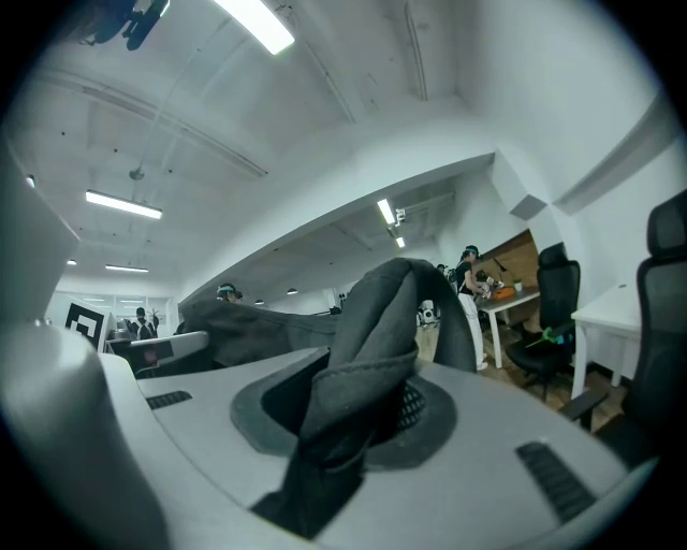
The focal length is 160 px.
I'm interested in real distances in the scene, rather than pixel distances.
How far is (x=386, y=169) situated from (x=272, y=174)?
158.4 centimetres

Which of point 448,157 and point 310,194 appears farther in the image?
point 310,194

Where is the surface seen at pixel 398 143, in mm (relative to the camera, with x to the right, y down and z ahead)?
(511, -1248, 1284)

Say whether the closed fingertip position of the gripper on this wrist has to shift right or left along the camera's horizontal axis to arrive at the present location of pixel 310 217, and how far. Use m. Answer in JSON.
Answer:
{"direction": "left", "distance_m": 0.368}

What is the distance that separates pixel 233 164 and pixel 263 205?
0.717 metres

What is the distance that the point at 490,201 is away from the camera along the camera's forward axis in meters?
1.583

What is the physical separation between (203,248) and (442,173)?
4.197 metres

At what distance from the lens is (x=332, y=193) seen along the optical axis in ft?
5.109

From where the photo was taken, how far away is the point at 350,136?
1487 millimetres

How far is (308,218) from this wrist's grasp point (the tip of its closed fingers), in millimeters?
1720

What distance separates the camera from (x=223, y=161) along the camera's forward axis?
1.603 meters

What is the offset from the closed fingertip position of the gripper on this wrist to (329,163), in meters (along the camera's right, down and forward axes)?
(-0.181, -1.248, 1.479)

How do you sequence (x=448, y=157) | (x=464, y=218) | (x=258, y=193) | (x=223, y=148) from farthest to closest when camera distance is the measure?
(x=464, y=218), (x=258, y=193), (x=223, y=148), (x=448, y=157)

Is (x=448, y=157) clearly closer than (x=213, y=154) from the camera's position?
Yes

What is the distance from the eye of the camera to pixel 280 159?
1881 mm

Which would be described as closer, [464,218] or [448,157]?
[448,157]

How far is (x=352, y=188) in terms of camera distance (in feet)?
4.814

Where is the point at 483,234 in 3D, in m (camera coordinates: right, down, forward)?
(2.162, -0.589, 2.060)

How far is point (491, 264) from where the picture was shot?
6.865 ft

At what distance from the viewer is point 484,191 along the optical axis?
1610mm

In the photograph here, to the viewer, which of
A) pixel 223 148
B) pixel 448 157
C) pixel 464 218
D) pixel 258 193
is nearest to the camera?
pixel 448 157

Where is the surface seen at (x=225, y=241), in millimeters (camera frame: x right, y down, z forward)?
(-2018, -521, 2333)

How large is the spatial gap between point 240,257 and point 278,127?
5.907 ft

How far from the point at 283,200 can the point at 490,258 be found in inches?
125.49

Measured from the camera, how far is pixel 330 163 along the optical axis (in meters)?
1.583

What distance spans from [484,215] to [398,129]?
5.526 feet
